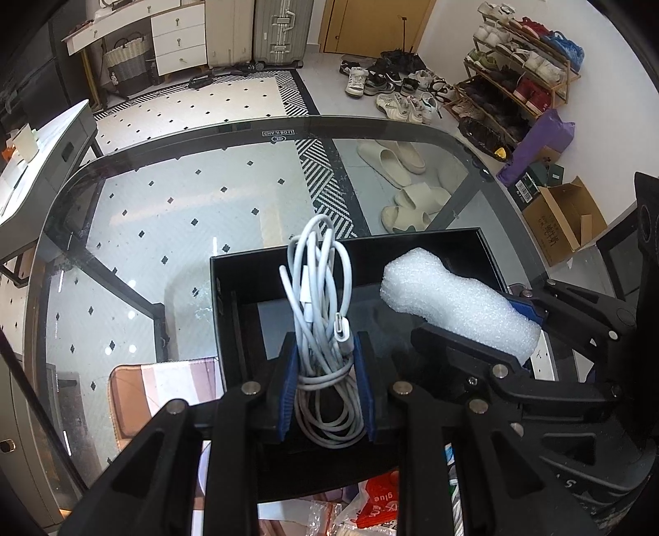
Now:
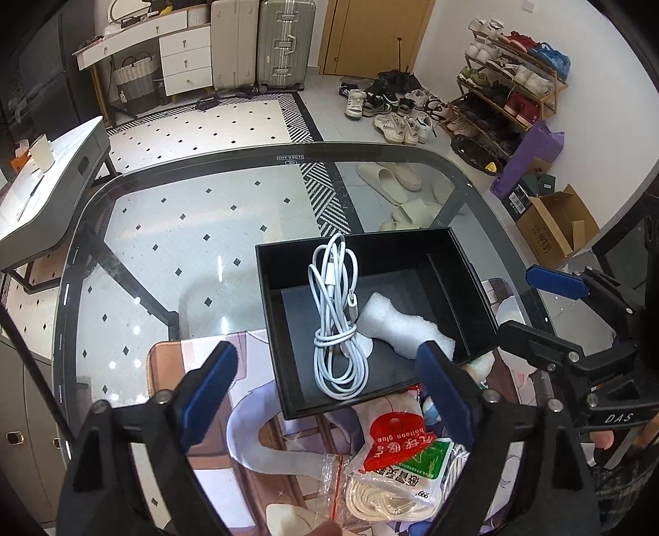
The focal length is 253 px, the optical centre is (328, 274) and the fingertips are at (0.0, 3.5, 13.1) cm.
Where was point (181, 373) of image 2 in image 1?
[143, 405]
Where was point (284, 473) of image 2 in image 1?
[266, 519]
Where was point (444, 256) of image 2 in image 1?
[468, 261]
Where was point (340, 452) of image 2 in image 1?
[329, 498]
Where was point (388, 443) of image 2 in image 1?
[386, 502]
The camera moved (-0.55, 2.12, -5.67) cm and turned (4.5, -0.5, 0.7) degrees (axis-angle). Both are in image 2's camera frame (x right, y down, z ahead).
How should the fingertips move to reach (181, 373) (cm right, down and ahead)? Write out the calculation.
Same point in image 1: (143, 405)
Lens distortion: too large to triangulate
Depth by eye ≈ 17.8 cm
Right of the camera ≈ -12.5 cm
Down from the camera ≈ 8.5 cm
Offset = (right, down, depth) − fingertips = (-12.5, 8.5, 17.8) − (0.0, 3.5, 13.1) = (-12.5, 5.0, 4.7) cm
Would closing now pinch that exact spot? no
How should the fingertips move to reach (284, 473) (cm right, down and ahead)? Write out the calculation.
Same point in image 1: (266, 519)
Lens distortion: too large to triangulate
Depth by eye ≈ 15.3 cm
Right of the camera ≈ -3.4 cm
Down from the camera ≈ 15.9 cm
Offset = (right, down, depth) − fingertips = (-3.4, 15.9, 15.3) − (0.0, 3.5, 13.1) = (-3.4, 12.4, 2.2) cm
Would closing now pinch that exact spot? no
